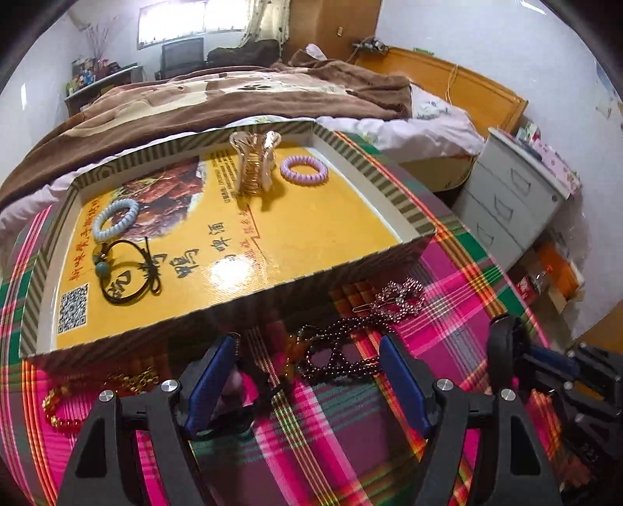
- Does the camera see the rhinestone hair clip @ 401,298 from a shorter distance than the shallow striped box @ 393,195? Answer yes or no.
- Yes.
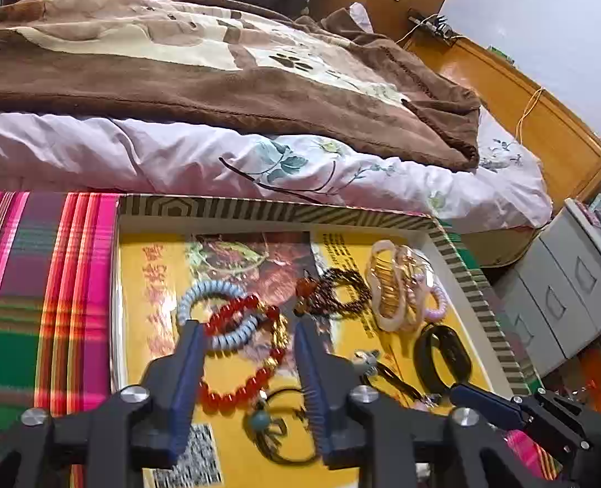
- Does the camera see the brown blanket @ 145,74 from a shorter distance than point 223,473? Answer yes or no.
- No.
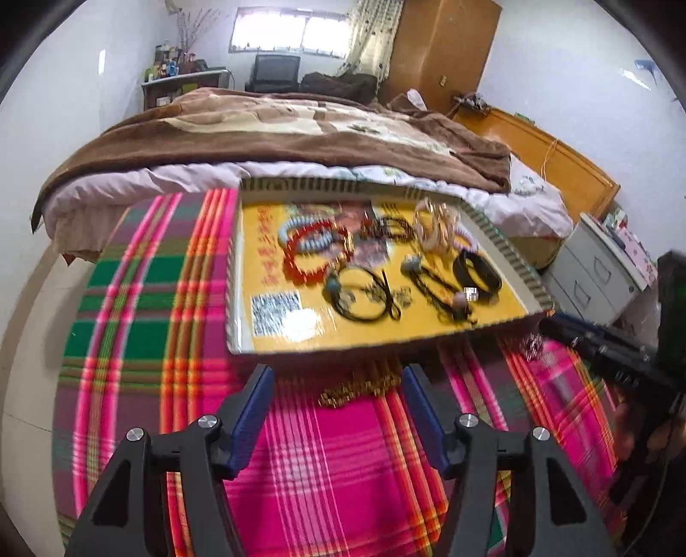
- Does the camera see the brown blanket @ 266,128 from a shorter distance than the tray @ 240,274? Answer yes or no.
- No.
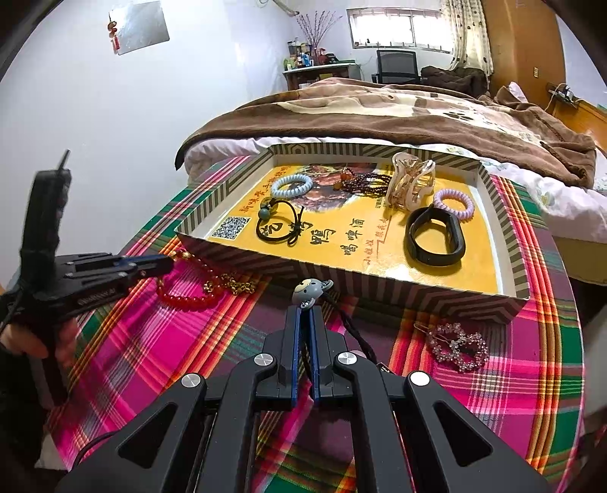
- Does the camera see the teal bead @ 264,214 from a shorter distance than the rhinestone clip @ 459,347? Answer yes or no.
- No.
